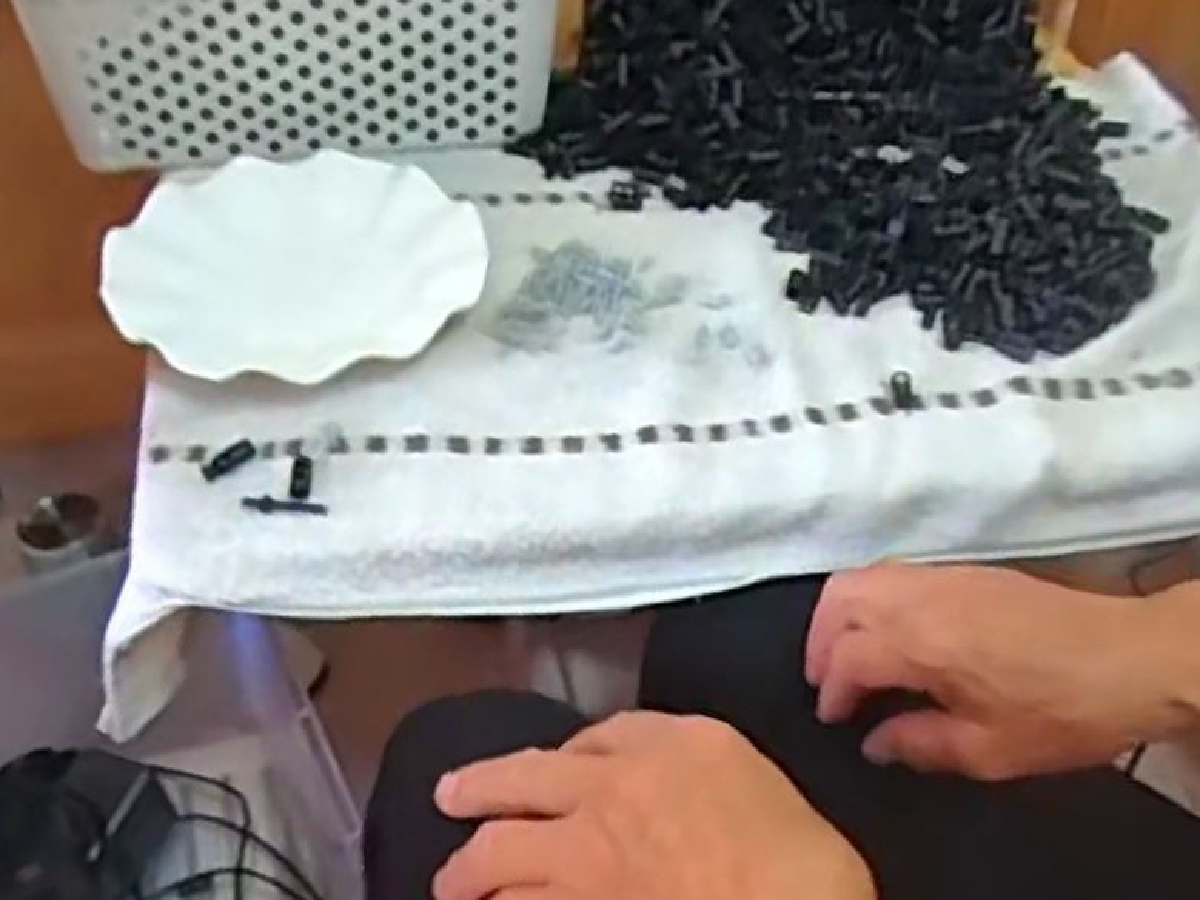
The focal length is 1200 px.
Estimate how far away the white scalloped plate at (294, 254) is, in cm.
61.0
